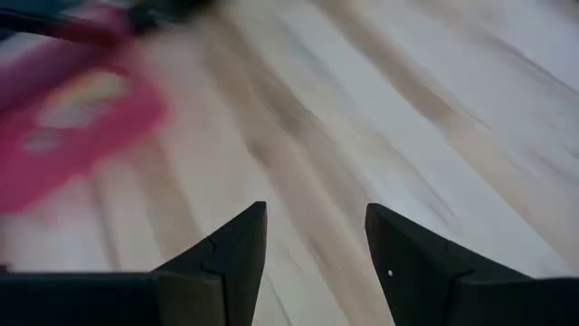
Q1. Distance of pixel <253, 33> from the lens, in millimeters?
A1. approximately 410 mm

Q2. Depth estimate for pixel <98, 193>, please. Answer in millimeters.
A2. approximately 353 mm

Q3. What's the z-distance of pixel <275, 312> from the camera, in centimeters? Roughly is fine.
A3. approximately 26 cm

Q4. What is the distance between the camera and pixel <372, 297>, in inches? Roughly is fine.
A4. approximately 10 in

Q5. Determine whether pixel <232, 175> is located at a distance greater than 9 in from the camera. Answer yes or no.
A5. yes

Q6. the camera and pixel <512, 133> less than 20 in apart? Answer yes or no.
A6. yes

